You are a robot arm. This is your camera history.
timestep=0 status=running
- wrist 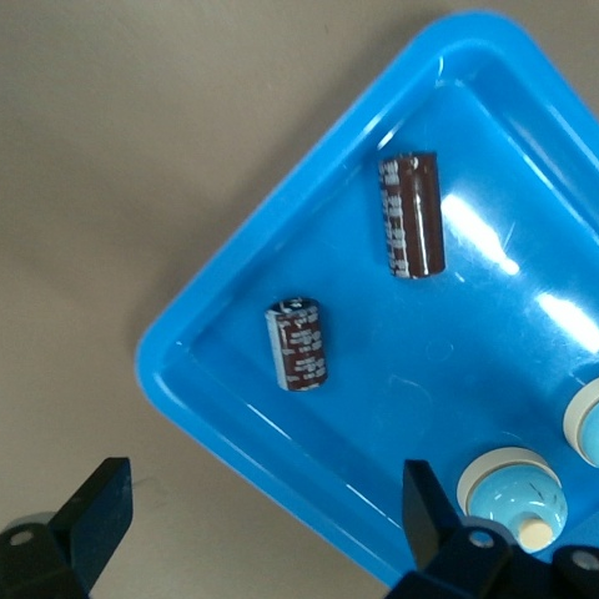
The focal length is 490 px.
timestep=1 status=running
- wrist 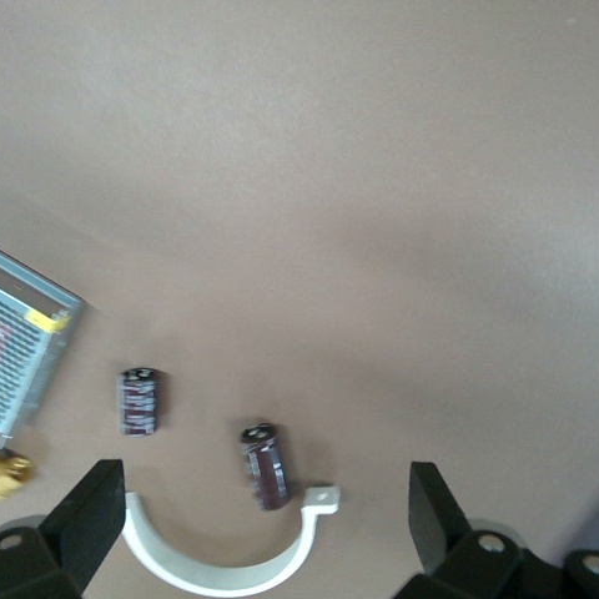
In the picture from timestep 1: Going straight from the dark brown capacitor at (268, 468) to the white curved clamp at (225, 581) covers 127 millimetres.
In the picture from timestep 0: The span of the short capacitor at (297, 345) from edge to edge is 28 millimetres.
